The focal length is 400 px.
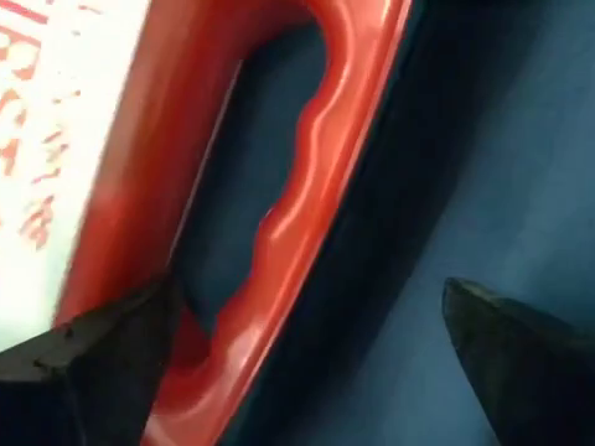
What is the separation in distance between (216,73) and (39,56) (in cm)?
3.8

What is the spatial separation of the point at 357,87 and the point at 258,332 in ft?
0.190

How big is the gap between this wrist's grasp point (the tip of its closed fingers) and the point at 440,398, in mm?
63

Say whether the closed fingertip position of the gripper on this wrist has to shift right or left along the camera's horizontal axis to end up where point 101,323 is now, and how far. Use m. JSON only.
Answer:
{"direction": "left", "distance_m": 0.043}

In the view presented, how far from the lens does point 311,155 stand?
3.41 inches

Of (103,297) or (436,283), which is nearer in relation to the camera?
(103,297)

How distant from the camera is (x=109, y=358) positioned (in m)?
0.070

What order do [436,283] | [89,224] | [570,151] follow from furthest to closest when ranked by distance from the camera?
[436,283], [570,151], [89,224]

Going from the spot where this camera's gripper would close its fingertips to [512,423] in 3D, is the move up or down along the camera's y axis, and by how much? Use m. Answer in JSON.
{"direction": "down", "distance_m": 0.020}

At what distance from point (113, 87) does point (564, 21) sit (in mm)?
131

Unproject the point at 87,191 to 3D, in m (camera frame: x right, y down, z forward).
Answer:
(-0.046, -0.007, 0.087)

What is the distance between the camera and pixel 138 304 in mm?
83

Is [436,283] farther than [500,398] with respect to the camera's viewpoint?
Yes

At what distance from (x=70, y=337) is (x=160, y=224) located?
3.8 centimetres

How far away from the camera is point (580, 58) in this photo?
0.396 ft

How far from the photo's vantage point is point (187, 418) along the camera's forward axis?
0.319 feet

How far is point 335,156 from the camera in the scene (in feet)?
0.278

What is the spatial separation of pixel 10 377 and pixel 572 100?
5.89 inches

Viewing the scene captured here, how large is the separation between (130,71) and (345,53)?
0.045 metres

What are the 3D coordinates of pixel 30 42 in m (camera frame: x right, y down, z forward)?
(-0.056, -0.038, 0.081)

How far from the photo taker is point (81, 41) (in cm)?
8.2

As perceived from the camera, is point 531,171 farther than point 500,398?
Yes

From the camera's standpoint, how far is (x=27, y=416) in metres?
0.051

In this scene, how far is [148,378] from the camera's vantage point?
0.279 ft

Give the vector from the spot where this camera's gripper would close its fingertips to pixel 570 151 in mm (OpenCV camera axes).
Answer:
(73, -41, 8)

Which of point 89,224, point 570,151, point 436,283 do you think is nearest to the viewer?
point 89,224

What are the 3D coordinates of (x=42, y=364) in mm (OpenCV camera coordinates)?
(-39, 22, 59)
